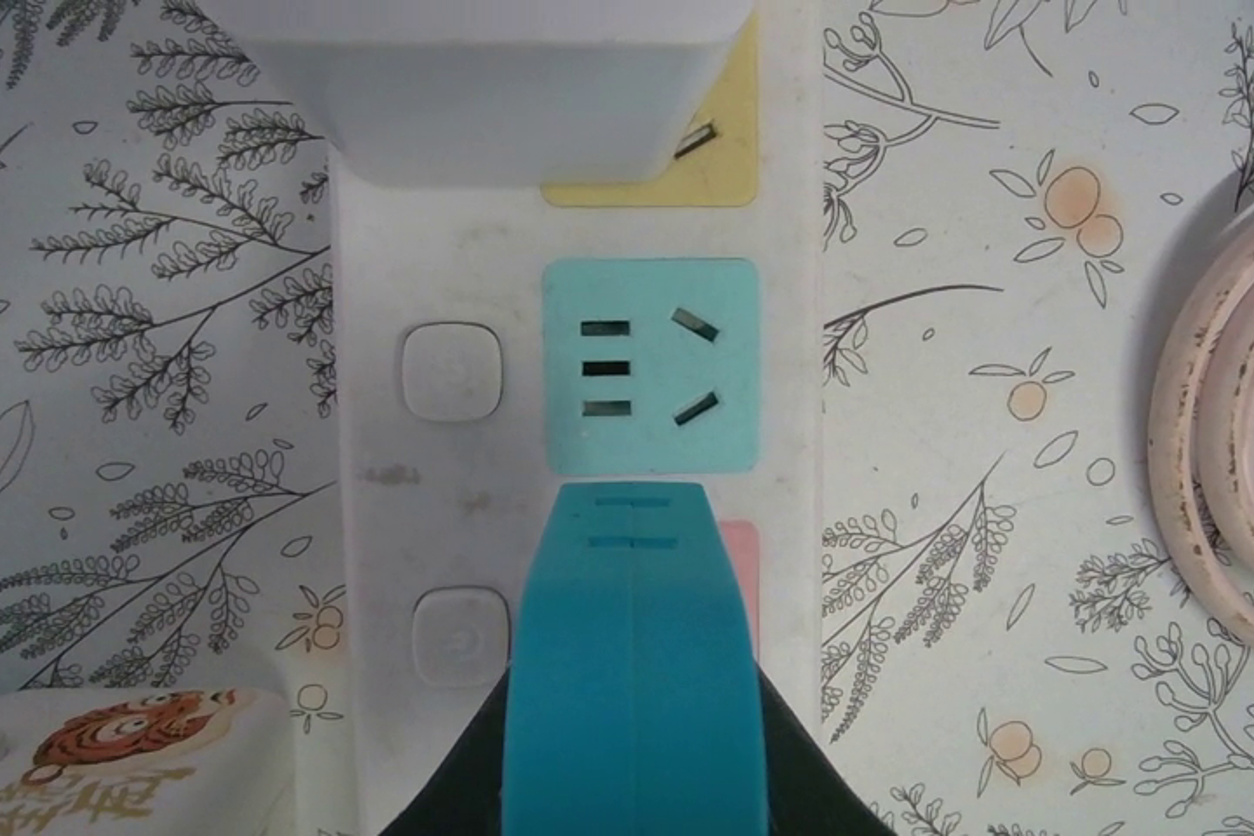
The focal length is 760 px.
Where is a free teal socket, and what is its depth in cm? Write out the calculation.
Location: (652, 366)
Opposite edges: (544, 367), (760, 367)
Span in pixels = 760 - 544 = 216 px
Actual span ~ 3.4 cm
Depth = focal length * actual span / span in pixels = 760 * 3.4 / 216 = 12.0 cm
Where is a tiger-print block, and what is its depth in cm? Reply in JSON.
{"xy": [119, 767], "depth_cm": 11.5}
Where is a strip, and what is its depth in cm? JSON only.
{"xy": [380, 471], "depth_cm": 11.7}
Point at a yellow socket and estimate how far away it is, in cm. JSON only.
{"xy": [720, 166], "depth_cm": 11.8}
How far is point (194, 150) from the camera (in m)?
0.14
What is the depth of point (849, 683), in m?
0.16
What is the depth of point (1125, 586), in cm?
16.0
